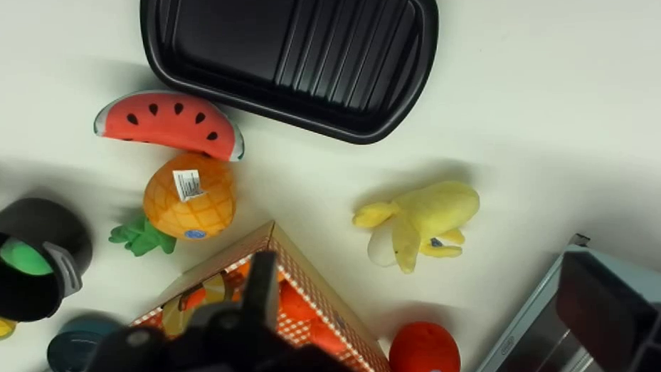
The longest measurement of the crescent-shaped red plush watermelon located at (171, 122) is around 12 centimeters.
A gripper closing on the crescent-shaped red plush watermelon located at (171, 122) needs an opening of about 5 centimeters.
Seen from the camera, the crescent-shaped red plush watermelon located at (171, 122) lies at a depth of 48 centimeters.
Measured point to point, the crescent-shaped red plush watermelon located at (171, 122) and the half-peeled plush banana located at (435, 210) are 26 centimeters apart.
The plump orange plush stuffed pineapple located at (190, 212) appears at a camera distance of 47 centimeters.
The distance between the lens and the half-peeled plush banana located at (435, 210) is 51 centimeters.
